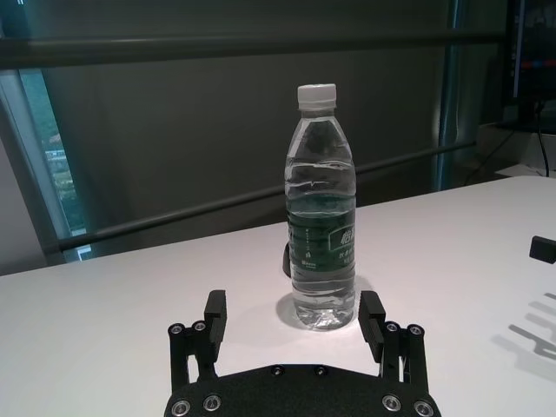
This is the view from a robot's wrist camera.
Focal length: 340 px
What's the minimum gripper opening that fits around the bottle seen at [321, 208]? ~61 mm
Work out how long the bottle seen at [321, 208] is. ~221 mm
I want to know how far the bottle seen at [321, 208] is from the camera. ~285 mm
